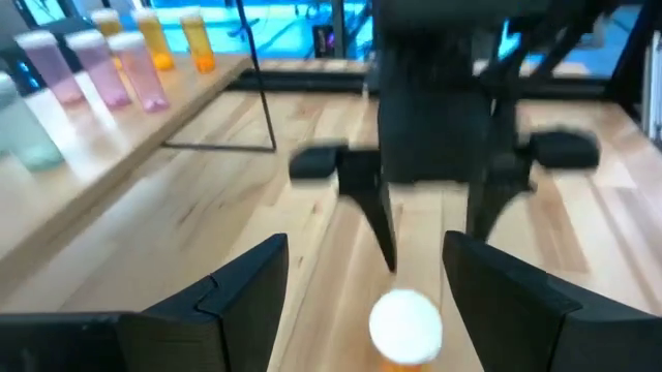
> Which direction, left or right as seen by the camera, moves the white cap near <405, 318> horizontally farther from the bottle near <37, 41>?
right
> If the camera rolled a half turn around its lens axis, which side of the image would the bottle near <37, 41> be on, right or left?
right
